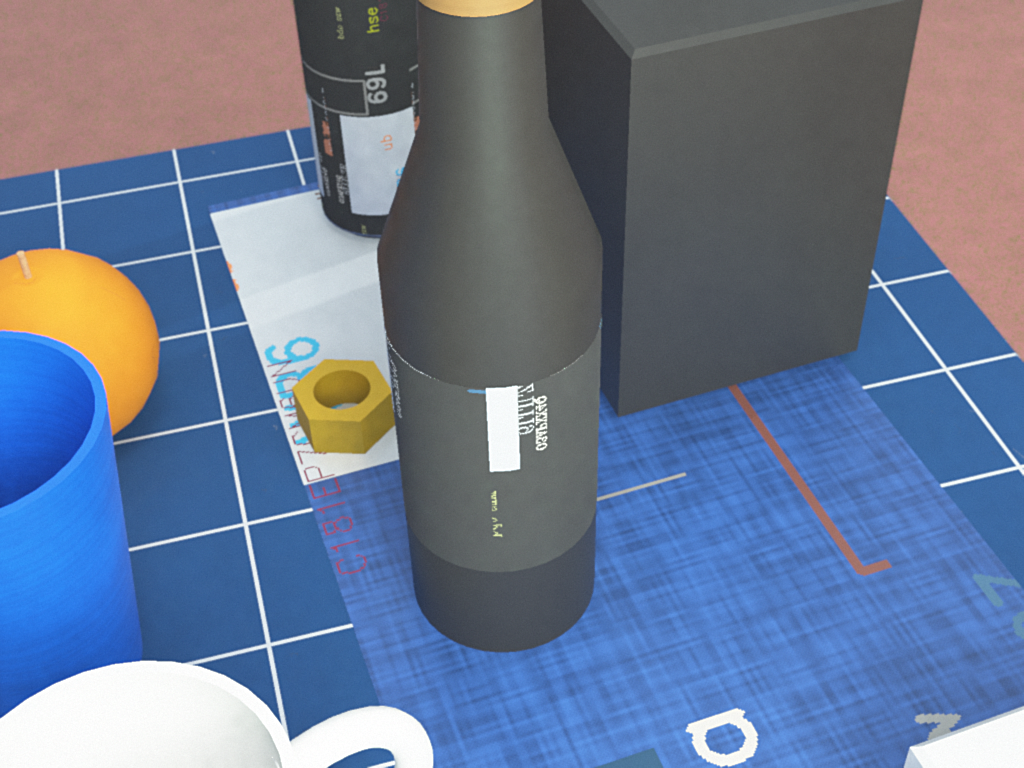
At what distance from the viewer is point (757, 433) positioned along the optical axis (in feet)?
1.71

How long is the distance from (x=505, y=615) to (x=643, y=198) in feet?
0.46

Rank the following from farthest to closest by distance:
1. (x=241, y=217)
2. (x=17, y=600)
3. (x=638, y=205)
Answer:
(x=241, y=217) > (x=638, y=205) > (x=17, y=600)

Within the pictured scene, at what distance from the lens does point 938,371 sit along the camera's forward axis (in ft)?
1.78

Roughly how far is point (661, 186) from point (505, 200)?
12.6 centimetres

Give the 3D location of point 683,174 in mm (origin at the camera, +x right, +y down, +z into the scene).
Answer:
(55, -67, 459)

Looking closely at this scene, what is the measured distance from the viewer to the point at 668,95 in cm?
43.6

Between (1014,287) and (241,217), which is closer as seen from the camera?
(241,217)

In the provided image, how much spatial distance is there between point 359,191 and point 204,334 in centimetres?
8.7

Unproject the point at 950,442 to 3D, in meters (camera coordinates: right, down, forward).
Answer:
(0.158, 0.021, 0.515)

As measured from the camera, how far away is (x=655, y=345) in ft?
1.66

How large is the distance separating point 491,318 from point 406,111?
0.23 meters

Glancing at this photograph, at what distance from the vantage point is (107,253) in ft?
2.00

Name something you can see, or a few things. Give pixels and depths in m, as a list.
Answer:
- nut (348,422): 0.506 m

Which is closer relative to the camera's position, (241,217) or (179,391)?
(179,391)

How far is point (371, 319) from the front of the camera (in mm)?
572

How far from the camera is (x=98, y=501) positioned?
386 millimetres

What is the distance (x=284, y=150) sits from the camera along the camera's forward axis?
0.66 m
